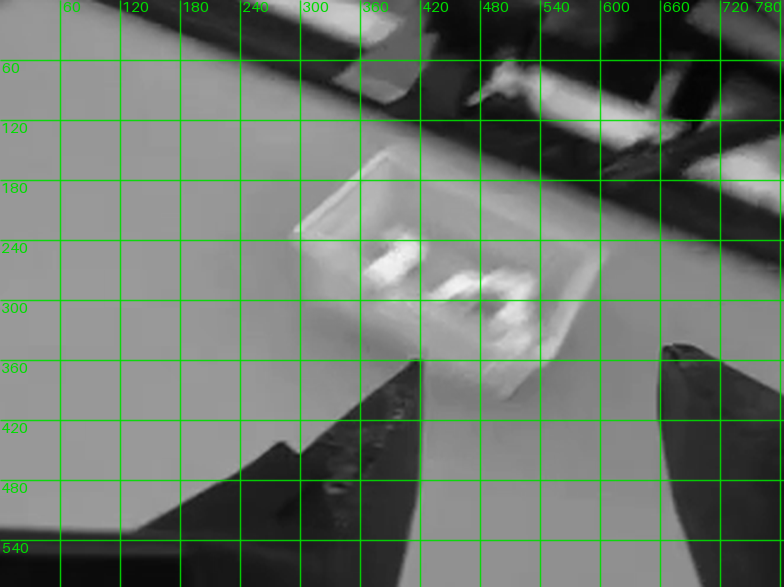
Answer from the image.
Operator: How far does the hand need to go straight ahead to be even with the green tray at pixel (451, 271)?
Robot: Roughly 368 mm ahead of the tips.
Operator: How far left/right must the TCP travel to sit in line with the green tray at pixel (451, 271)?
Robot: 12 mm left, approximately.
